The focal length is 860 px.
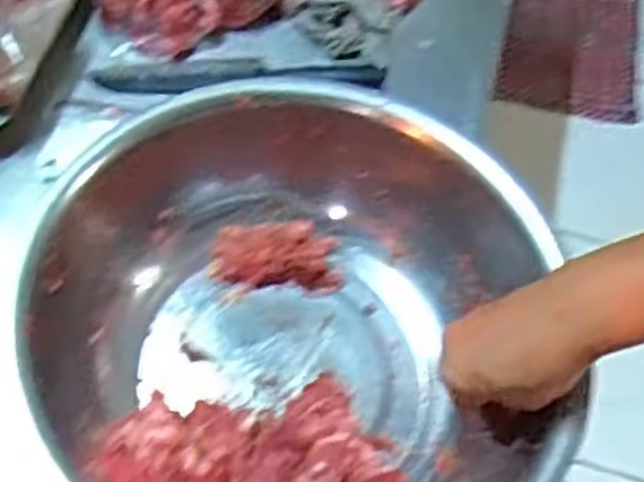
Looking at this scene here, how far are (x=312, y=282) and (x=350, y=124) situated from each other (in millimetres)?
132

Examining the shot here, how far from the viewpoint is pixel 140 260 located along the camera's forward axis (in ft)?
2.22

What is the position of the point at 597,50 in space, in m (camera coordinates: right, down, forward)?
(0.537, -0.381, 1.775)

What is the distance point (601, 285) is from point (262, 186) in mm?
276

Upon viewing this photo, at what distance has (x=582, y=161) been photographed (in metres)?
1.66

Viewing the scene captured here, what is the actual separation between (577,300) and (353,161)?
0.777 feet

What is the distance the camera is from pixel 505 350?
0.53m

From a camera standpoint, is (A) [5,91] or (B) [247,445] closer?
(B) [247,445]

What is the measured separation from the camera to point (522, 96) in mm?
1619

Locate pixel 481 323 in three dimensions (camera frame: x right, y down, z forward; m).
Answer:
(0.096, 0.050, 0.554)

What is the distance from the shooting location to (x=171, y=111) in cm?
64.1

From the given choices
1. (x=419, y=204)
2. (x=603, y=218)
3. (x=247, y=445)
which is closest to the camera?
(x=247, y=445)

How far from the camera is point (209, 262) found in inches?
28.27

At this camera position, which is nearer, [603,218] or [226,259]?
[226,259]

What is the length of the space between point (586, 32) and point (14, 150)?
1.37 meters

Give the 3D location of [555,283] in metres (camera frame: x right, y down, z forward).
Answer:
(0.133, 0.024, 0.527)

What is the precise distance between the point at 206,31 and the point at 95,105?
132mm

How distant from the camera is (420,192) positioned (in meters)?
0.69

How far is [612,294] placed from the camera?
1.651 feet

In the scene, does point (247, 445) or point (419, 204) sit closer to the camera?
point (247, 445)

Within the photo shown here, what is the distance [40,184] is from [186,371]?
0.22 meters

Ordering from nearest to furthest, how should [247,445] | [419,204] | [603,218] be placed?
[247,445] < [419,204] < [603,218]

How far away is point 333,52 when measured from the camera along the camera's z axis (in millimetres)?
827
